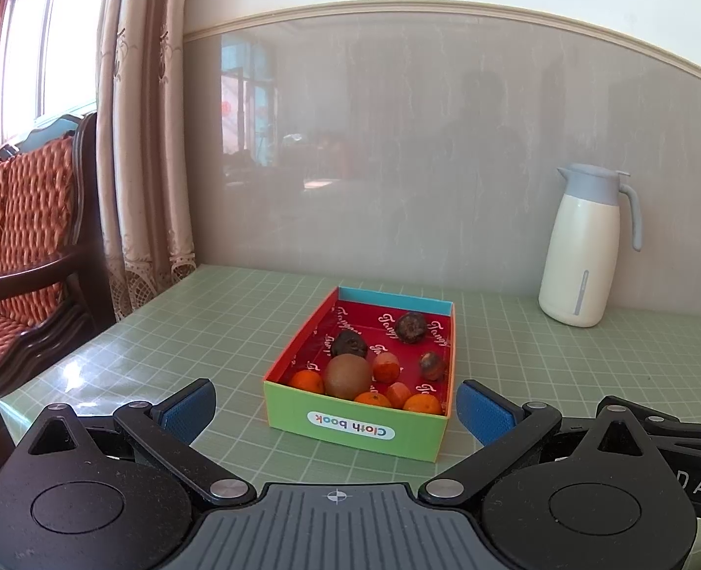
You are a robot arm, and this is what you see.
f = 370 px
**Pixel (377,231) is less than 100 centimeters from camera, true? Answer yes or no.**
yes

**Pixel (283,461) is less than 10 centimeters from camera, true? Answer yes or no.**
no

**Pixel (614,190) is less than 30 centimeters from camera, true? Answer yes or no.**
no

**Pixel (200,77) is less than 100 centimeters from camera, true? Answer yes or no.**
yes

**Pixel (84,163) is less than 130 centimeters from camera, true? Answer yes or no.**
yes

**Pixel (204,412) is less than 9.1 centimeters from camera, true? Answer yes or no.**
no

